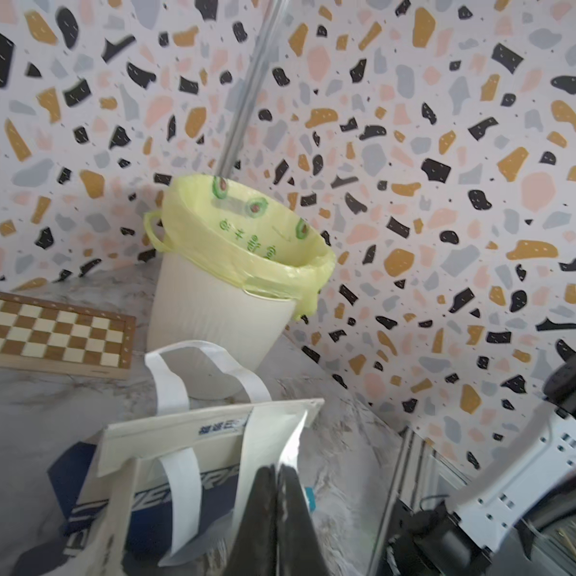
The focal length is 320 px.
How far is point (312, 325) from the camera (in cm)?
83.8
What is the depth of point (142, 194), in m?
0.715
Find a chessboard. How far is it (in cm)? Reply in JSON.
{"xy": [8, 330], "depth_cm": 47.1}
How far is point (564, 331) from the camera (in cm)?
59.9
